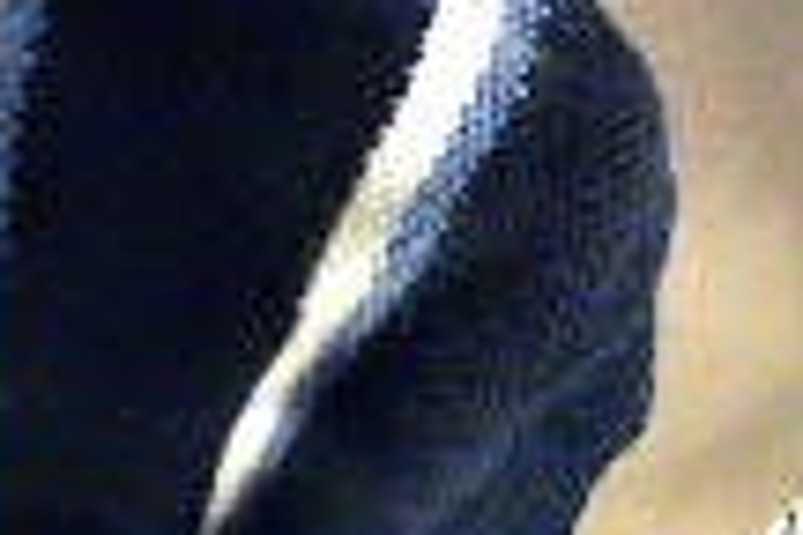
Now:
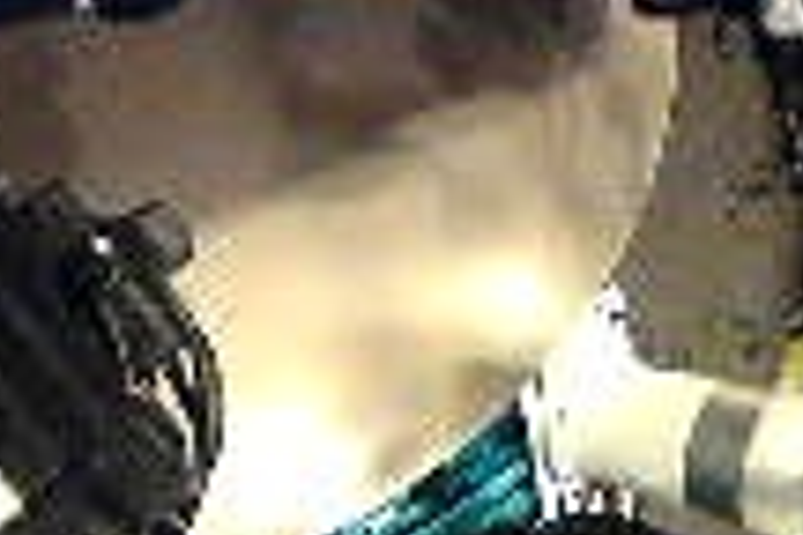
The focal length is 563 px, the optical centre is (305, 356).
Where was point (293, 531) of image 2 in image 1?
out of view
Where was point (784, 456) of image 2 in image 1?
out of view
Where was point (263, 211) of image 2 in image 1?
out of view
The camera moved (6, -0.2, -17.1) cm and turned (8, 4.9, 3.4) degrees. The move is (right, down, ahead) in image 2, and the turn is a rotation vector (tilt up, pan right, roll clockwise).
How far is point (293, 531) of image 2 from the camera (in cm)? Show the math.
Match in image 1: out of view, so can't triangulate
Depth by eye ≈ 27.3 cm
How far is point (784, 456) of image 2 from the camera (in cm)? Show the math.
Match in image 1: out of view, so can't triangulate
Depth by eye ≈ 26.1 cm
